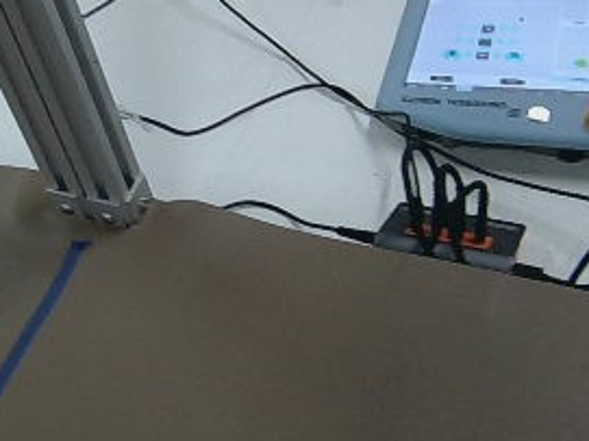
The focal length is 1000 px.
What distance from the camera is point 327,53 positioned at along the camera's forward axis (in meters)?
0.91

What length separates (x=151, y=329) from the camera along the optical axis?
0.61m

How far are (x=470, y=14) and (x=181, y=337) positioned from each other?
42.0 centimetres

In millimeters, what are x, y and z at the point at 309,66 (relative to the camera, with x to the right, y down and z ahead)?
(13, -138, 902)

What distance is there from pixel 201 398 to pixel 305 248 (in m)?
0.12

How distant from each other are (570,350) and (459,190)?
0.16 metres

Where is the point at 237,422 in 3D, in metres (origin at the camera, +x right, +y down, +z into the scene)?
(-0.032, 0.113, 0.566)

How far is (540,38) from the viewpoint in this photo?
0.84 metres

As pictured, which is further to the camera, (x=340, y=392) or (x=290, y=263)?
(x=290, y=263)

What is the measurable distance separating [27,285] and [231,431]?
178 mm

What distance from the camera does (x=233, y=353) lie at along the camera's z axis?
595 millimetres

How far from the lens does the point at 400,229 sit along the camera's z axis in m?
0.72

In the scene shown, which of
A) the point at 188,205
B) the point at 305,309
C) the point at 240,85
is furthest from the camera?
the point at 240,85

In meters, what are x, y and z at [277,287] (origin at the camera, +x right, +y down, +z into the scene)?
(-0.011, 0.041, 0.622)

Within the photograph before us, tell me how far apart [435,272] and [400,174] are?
197 mm

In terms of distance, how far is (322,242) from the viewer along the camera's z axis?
0.64m

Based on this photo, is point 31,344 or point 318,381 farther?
point 31,344

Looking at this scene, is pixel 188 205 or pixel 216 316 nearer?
pixel 216 316

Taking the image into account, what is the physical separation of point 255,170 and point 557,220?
23.5 centimetres

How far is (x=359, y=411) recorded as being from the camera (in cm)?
56.3

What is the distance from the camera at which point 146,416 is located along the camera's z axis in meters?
0.57

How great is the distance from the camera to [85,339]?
24.19 inches

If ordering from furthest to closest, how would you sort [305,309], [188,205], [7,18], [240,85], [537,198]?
[240,85], [537,198], [188,205], [305,309], [7,18]
